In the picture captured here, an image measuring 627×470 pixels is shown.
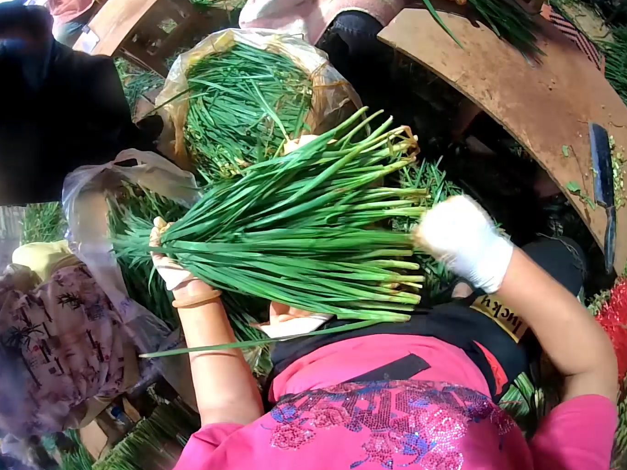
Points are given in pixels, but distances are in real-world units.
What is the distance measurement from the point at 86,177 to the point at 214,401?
480 millimetres

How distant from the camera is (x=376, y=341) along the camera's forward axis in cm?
33.3

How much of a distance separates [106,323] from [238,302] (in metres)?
0.370

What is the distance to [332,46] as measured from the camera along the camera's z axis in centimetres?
84.0

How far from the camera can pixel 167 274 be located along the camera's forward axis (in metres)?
0.371

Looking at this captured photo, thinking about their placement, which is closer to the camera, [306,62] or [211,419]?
[211,419]

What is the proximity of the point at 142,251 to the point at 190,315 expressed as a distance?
13.9cm

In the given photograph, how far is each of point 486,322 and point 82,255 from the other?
820mm

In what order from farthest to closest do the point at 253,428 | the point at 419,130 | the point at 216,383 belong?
the point at 419,130
the point at 216,383
the point at 253,428

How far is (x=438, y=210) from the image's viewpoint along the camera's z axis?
0.306m

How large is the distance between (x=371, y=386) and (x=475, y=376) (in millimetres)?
186

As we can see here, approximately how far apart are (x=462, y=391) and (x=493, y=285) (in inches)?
5.26

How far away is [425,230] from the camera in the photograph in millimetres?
317

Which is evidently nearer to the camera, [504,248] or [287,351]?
[504,248]

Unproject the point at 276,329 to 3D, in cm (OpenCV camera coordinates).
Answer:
(-5.9, 15.0, 43.0)

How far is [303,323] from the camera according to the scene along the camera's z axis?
15.65 inches

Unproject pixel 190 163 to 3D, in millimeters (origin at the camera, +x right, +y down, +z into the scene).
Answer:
(-372, -222, 783)

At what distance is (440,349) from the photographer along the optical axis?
323mm

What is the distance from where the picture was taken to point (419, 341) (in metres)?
0.329

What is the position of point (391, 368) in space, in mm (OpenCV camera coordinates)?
(89, 147, 281)

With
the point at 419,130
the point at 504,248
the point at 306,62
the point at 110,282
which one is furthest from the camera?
the point at 419,130

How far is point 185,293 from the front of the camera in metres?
0.369
